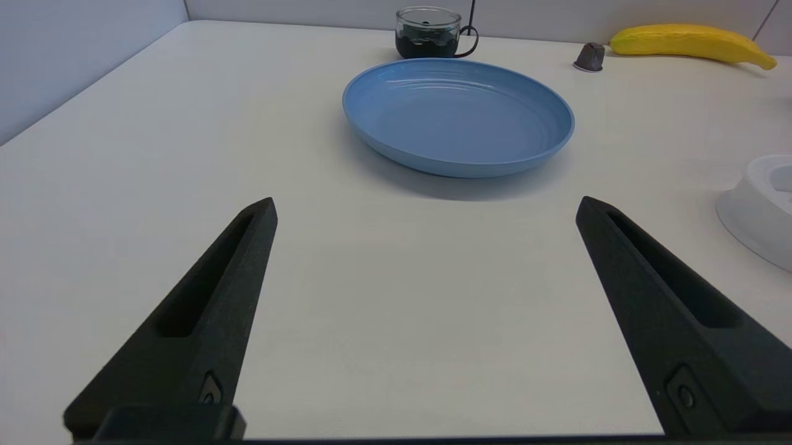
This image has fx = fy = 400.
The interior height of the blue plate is 2.5 centimetres.
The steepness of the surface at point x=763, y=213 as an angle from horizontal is 88°.
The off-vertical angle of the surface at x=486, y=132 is 88°.
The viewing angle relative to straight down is 48°.
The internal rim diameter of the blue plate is 19.1 centimetres.
